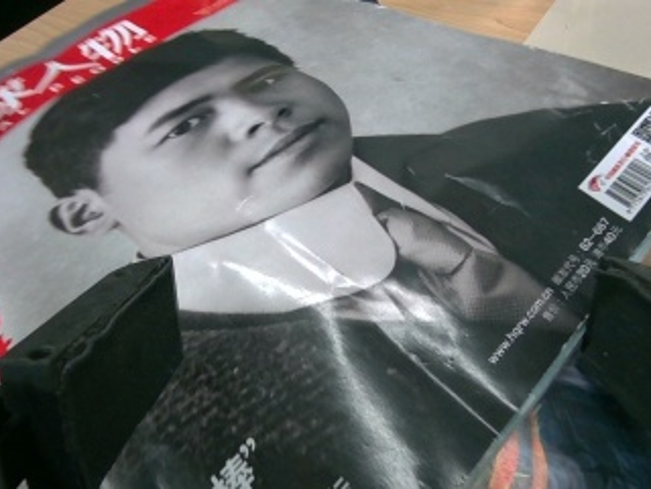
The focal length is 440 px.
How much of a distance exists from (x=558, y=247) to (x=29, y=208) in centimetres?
16.2

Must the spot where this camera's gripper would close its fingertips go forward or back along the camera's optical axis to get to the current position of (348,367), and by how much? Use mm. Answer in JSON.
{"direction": "back", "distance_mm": 21}

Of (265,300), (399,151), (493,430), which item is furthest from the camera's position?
(399,151)

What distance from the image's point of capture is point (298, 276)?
0.105 m

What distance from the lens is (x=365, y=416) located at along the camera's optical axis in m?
0.086

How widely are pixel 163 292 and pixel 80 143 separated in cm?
11.7

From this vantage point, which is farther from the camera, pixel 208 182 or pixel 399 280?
pixel 208 182

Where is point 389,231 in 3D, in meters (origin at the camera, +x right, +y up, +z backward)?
(0.016, 0.003, -0.108)

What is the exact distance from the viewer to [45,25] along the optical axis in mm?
424

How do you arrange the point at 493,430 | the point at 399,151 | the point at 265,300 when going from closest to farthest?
1. the point at 493,430
2. the point at 265,300
3. the point at 399,151

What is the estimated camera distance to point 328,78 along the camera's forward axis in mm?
163

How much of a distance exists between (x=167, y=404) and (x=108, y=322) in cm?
3.5

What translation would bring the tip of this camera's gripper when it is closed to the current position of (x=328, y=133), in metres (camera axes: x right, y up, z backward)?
(-0.012, 0.044, -0.030)

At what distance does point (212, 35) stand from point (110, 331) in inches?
6.60

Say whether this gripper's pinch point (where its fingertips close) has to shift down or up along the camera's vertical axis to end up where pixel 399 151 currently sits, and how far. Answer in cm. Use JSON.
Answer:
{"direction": "up", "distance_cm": 3.6}

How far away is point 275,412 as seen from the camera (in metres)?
0.089

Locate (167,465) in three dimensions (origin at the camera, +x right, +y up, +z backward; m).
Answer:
(-0.030, -0.042, -0.085)

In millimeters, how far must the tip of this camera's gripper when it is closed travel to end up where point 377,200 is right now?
21

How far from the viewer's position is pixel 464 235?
0.103m

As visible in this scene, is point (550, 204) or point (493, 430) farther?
point (550, 204)

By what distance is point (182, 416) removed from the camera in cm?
9.0

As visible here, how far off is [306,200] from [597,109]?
9.0 cm

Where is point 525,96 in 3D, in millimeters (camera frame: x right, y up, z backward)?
(64, 47, -139)

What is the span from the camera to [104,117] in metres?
0.172

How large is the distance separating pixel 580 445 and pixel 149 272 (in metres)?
0.090

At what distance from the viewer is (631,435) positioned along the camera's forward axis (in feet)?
0.284

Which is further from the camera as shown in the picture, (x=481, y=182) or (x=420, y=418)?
(x=481, y=182)
